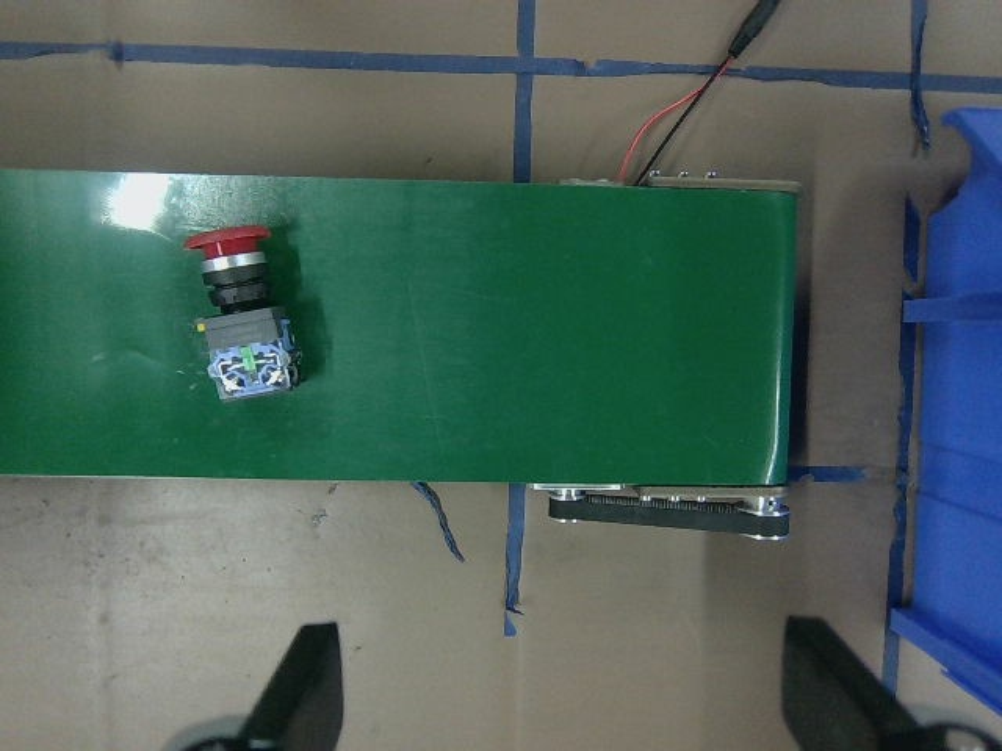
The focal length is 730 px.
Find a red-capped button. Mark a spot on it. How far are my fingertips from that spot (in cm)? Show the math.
Where the fingertips would meet: pixel (557, 637), depth ≈ 16.0 cm
Red-capped button: pixel (230, 241), depth ≈ 34.0 cm
Ahead = object depth - fingertip depth = 34.0 - 16.0 = 18.0 cm
Right of the fingertips ≈ -13.9 cm
Down from the fingertips ≈ -12.0 cm
Straight-line distance = √(ahead² + right² + down²) = √(18.0² + (-13.9)² + (-12.0)²) = 25.7 cm
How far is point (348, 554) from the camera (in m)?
0.437
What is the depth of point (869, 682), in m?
0.118
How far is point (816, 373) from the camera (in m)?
0.441
